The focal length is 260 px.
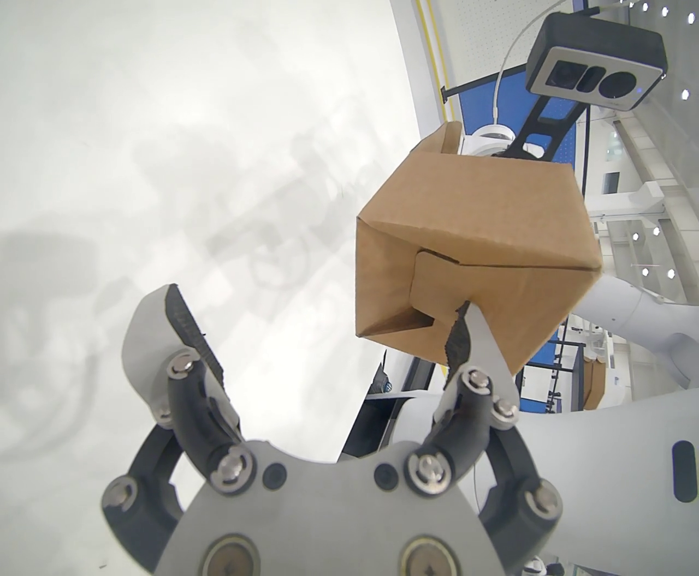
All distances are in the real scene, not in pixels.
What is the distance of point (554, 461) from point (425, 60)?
9.620 ft

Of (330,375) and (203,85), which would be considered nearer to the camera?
(203,85)

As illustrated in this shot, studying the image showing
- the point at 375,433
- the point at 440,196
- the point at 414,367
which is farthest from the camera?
the point at 414,367

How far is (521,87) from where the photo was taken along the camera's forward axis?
6.967 ft

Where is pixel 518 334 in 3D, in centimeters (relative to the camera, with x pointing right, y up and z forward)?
(7.8, -1.8, 10.8)

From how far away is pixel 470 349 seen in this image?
0.095 meters

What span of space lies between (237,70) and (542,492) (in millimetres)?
327

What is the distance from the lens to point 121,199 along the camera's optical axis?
162mm

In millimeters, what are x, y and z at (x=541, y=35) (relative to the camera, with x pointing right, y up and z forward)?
(119, 148, 133)

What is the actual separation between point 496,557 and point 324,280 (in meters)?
0.307

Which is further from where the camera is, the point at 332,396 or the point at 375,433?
the point at 375,433

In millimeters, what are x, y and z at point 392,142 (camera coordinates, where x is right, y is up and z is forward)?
(106, 273, 466)

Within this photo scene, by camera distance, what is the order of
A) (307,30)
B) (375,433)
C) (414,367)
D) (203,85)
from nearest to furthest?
(203,85)
(307,30)
(375,433)
(414,367)

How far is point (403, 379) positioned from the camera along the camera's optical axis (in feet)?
7.052

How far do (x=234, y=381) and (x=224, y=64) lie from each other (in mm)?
278

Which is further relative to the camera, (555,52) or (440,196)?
(555,52)

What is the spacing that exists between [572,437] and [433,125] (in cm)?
271.1

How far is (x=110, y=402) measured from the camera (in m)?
0.159

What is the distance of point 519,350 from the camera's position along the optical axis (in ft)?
0.373

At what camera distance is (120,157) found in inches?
6.30

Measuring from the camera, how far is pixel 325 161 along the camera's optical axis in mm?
326

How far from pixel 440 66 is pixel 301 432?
10.563 feet

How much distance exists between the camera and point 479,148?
0.264m
